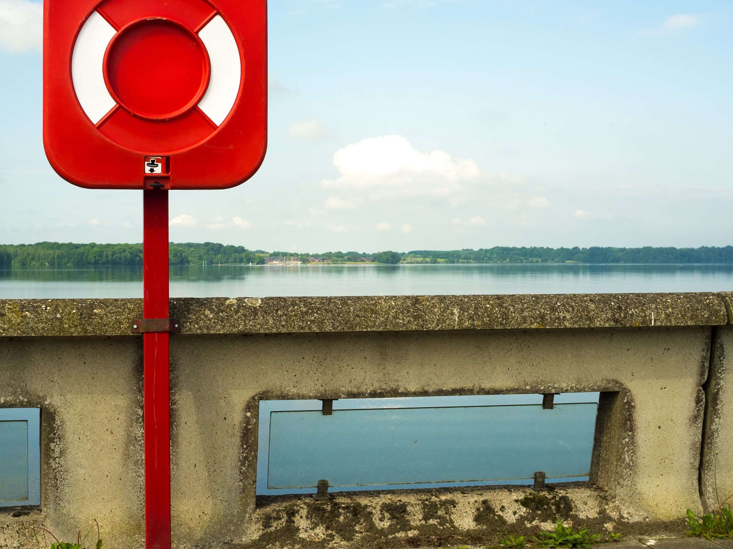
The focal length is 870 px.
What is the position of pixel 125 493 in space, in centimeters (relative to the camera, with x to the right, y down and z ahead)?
(-94, 85, 342)

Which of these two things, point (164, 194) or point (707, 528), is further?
point (707, 528)

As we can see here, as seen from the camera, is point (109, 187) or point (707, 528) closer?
point (109, 187)

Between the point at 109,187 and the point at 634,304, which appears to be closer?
the point at 109,187

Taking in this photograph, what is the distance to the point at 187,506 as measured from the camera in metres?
3.44

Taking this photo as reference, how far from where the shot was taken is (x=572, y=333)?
3.77 meters

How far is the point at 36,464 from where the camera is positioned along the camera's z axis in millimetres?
3512

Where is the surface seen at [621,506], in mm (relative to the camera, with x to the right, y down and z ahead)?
(1118, 1018, 3880)

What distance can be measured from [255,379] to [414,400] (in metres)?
0.72

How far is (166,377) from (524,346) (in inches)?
58.8

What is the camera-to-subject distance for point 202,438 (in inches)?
135

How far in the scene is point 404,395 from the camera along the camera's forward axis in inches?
143

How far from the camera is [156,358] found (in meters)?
3.25

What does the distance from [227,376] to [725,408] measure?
2.23 m

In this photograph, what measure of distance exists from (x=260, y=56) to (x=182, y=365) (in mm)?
1232

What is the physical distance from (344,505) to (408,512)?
0.27 meters

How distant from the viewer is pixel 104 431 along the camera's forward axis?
11.1 ft

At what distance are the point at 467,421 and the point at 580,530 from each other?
0.66 m

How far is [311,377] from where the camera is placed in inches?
139

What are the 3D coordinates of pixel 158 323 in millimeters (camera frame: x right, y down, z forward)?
(-773, 181, 3220)

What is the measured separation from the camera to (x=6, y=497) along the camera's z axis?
3486 millimetres
